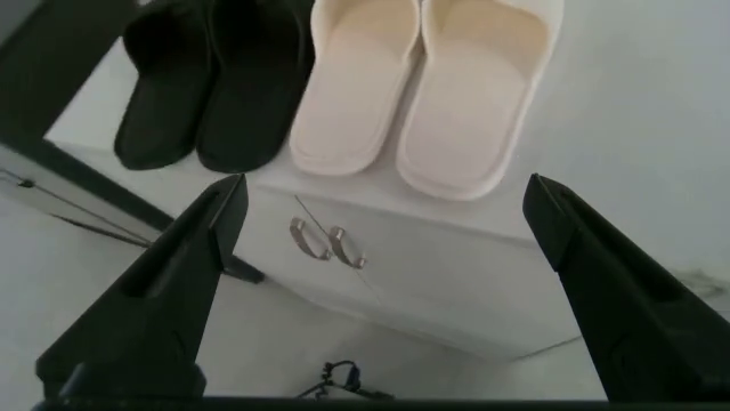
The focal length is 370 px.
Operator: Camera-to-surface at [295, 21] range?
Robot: ~33.7 cm
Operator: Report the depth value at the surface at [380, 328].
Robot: ~73.4 cm
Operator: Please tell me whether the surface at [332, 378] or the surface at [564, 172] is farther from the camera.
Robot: the surface at [332, 378]
